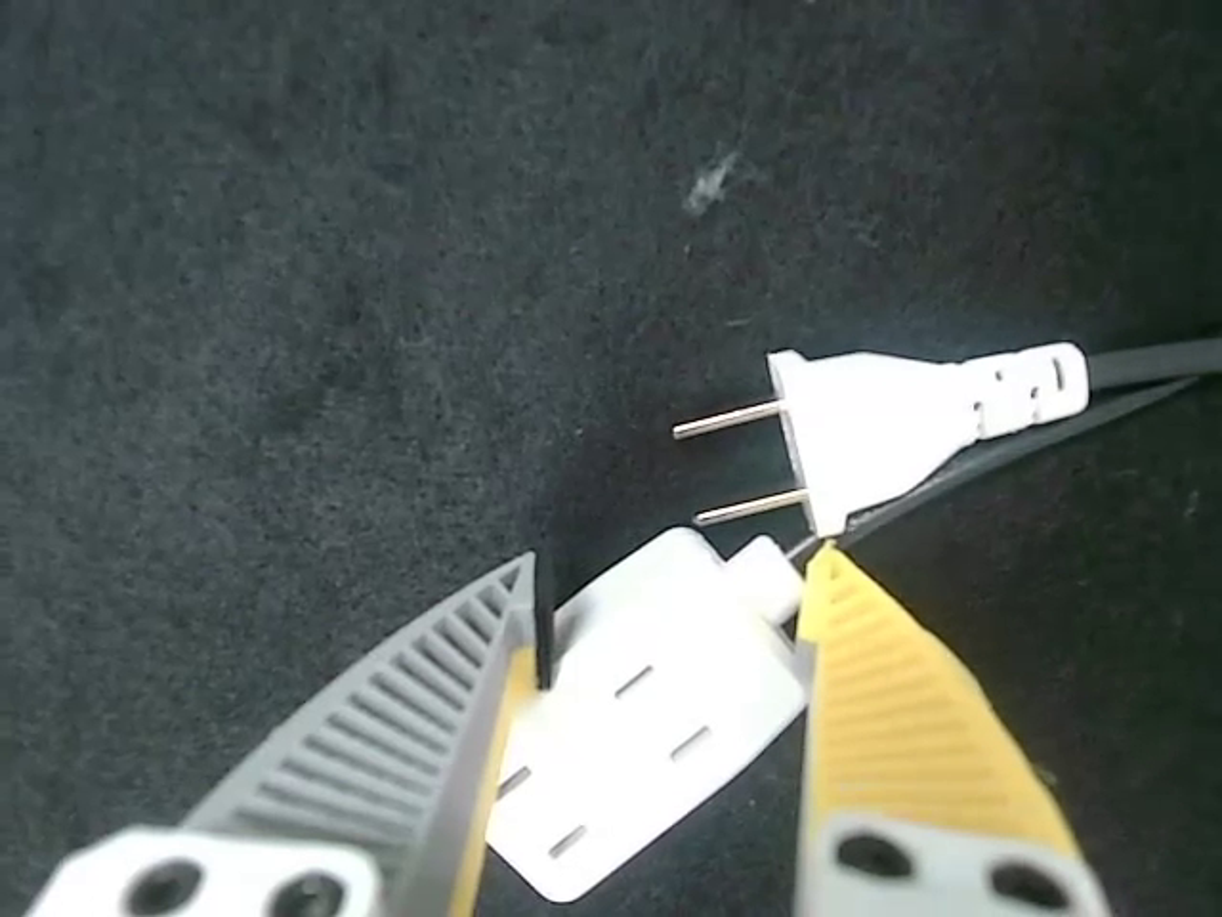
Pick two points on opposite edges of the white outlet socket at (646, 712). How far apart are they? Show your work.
Physical size ≈ 3.2 cm
Edge pixels: (562, 606), (711, 793)
Apparent size = √((711 − 562)² + (793 − 606)²) = 239 px
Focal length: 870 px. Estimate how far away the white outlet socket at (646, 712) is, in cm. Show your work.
Depth = focal length × physical size ÷ apparent size = 870 × 3.2 ÷ 239 = 11.6 cm
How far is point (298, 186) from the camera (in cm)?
11.9
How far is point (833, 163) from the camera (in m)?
0.115
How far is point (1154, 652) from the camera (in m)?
0.131
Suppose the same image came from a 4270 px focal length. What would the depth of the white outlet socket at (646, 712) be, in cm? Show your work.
Depth = focal length × physical size ÷ apparent size = 4270 × 3.2 ÷ 239 = 57.2 cm
